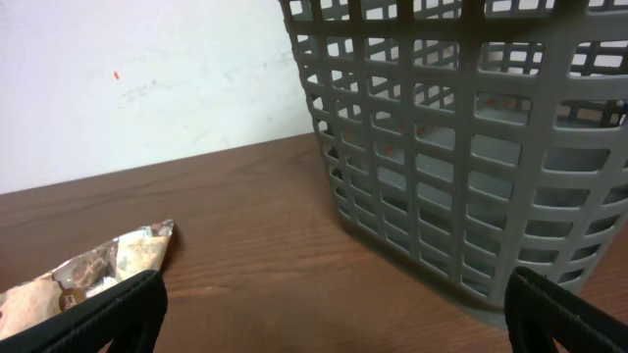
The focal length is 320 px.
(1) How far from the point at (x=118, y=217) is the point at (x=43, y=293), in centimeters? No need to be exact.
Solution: 18 cm
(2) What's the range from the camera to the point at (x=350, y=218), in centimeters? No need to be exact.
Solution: About 33 cm from the camera.
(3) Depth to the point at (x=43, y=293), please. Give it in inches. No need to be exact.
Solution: I'd estimate 12 in.
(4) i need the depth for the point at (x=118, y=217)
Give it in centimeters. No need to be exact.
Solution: The depth is 46 cm.
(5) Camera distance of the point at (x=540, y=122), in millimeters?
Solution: About 139 mm from the camera.
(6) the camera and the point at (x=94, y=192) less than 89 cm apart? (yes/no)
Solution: Yes
